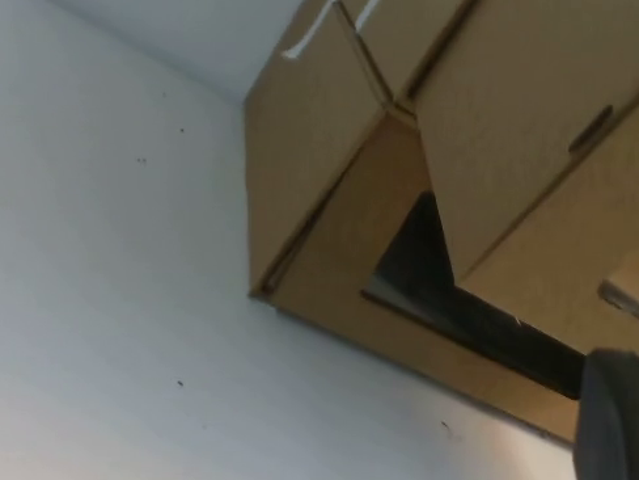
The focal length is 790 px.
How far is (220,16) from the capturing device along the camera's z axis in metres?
0.723

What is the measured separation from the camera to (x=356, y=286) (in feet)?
1.479

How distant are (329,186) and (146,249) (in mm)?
106

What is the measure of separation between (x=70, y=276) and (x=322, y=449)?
5.71 inches

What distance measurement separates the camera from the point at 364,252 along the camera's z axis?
442 mm

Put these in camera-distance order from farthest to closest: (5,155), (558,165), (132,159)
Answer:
(132,159)
(5,155)
(558,165)

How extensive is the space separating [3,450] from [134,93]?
0.389 m

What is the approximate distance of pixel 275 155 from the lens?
0.551 metres

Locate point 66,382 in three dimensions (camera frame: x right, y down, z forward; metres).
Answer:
(-0.101, 0.057, 0.321)

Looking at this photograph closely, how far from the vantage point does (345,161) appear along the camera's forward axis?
1.400 feet

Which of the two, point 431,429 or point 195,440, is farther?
point 431,429

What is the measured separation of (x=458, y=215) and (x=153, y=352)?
0.152 metres

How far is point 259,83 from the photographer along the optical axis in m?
0.708

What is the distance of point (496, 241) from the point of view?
0.310 metres

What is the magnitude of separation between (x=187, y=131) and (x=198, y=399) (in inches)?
11.99

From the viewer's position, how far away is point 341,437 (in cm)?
39.5

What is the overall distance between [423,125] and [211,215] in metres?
0.172

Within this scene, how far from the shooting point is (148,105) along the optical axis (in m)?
0.613

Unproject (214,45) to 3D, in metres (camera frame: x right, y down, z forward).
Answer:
(-0.097, -0.179, 0.735)

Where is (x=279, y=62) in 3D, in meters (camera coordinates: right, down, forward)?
(-0.034, -0.152, 0.681)

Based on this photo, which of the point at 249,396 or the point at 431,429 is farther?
the point at 431,429

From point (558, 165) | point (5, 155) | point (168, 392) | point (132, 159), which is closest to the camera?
point (558, 165)

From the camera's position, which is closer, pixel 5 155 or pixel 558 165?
pixel 558 165
